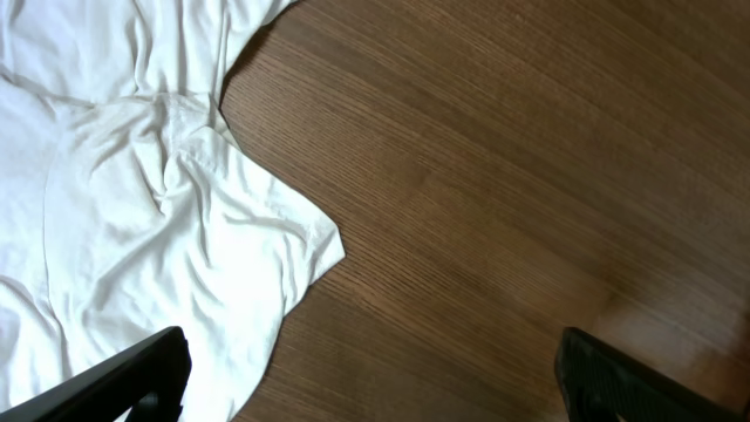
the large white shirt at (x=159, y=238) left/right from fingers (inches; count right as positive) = -5
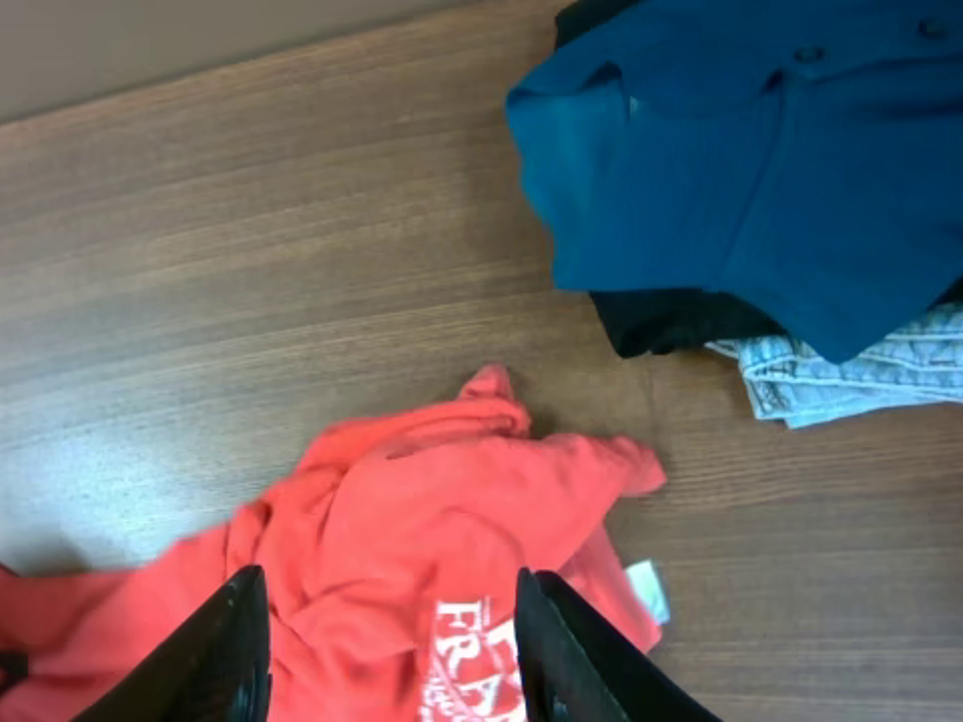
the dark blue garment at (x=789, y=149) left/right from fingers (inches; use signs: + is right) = 7
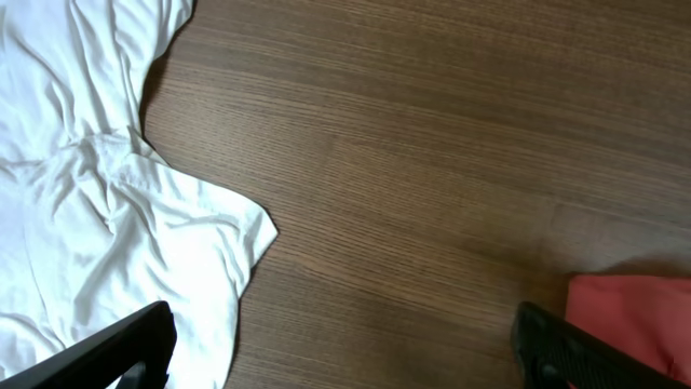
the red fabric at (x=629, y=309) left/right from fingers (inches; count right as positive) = 8
